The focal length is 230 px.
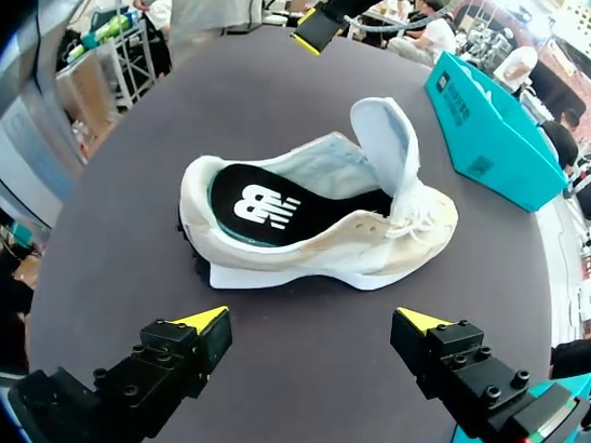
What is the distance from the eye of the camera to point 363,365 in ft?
0.616

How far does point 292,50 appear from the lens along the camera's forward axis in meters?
0.487

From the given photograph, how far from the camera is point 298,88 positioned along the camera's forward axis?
0.384 meters

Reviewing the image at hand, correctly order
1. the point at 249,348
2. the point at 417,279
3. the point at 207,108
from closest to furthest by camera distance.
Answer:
the point at 249,348 → the point at 417,279 → the point at 207,108

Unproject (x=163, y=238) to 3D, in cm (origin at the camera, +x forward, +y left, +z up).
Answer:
(22.8, 15.1, -1.8)

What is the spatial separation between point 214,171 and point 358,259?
0.424ft

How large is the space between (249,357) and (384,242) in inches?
6.34

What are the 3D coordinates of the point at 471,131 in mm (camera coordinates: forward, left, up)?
(288, -304, 164)

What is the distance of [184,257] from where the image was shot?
8.74 inches

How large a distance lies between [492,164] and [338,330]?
38.1cm

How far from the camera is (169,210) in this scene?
24.5 centimetres

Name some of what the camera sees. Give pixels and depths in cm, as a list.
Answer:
- shoe [319, 256]: 15.2 cm

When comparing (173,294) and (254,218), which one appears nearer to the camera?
(254,218)

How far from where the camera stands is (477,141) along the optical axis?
274 millimetres

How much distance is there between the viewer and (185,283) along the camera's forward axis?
0.210 metres

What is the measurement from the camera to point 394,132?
0.120 meters

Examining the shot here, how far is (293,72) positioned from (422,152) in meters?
0.313

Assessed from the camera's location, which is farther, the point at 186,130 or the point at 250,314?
the point at 186,130
